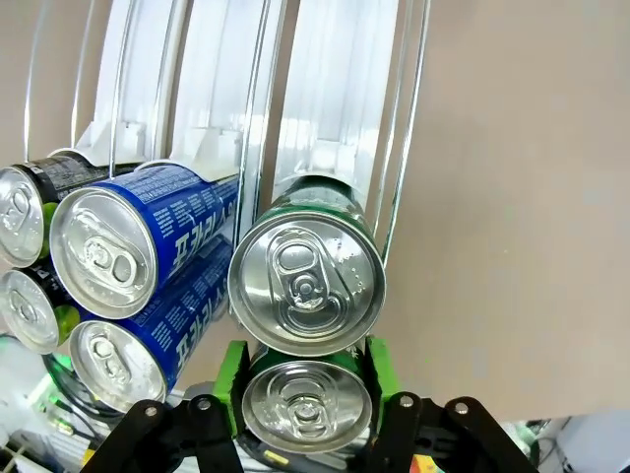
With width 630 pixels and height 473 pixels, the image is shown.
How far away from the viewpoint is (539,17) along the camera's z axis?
0.640 feet

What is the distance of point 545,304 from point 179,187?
297mm

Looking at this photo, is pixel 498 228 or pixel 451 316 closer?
pixel 498 228

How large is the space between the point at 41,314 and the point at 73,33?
9.05 inches

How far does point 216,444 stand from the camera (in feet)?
0.29

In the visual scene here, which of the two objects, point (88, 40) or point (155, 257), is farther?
point (88, 40)

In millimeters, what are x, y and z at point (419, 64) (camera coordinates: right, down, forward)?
(69, -119, 209)

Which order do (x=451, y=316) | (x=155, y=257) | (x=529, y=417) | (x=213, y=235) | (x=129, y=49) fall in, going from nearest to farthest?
(x=155, y=257) → (x=213, y=235) → (x=129, y=49) → (x=451, y=316) → (x=529, y=417)

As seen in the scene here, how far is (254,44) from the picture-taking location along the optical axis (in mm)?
212

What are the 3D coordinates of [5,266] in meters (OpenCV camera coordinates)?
(-0.337, 0.023, 0.284)

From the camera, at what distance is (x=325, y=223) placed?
4.37 inches

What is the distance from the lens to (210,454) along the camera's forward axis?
85mm

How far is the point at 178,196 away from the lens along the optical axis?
0.14m

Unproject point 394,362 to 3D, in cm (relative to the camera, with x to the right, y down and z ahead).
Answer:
(6.6, 9.9, 28.8)

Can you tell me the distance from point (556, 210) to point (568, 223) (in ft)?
0.06

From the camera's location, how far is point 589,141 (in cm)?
22.2

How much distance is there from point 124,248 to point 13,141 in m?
0.27

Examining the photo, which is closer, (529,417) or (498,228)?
(498,228)

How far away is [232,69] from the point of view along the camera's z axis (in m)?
0.22

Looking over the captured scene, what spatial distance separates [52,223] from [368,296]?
12.2 centimetres

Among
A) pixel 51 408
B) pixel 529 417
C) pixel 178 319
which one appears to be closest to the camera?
pixel 178 319

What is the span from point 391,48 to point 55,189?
0.706ft

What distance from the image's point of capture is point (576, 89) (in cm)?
21.0
